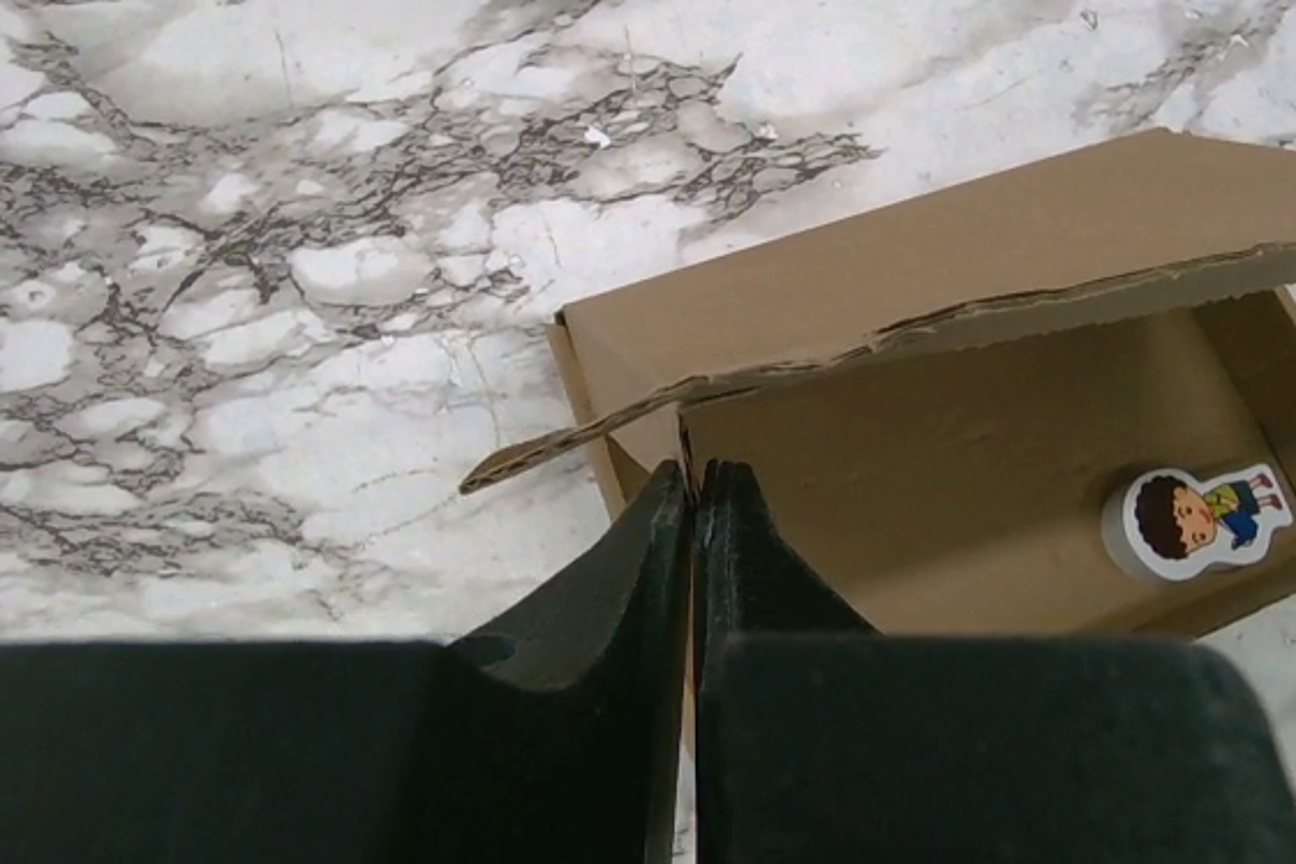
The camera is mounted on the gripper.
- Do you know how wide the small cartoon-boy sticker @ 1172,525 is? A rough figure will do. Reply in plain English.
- I'd put it at 3 centimeters.
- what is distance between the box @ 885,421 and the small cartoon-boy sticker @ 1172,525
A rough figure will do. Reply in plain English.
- Estimated: 8 centimeters.
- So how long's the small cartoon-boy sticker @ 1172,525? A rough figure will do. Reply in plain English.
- I'd guess 5 centimeters.
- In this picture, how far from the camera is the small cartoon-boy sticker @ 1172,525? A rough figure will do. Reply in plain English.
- Depth: 25 centimeters.
